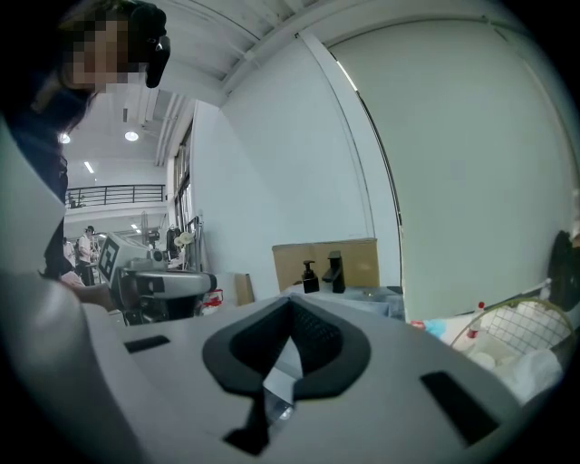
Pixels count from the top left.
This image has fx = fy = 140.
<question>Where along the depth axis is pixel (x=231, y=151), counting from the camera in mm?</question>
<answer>1097 mm</answer>
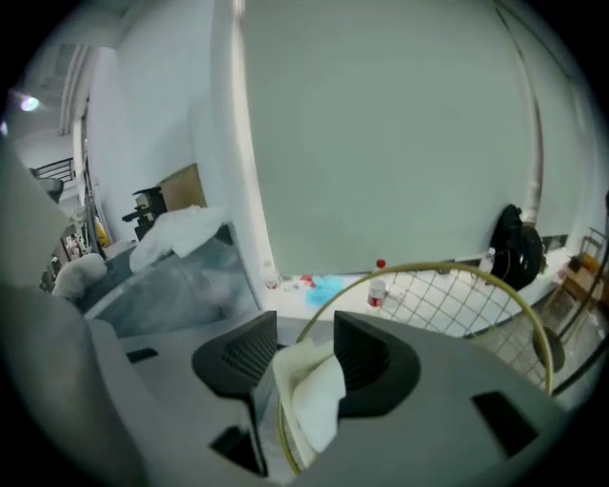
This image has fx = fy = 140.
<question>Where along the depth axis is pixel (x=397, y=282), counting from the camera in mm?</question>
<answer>591 mm</answer>
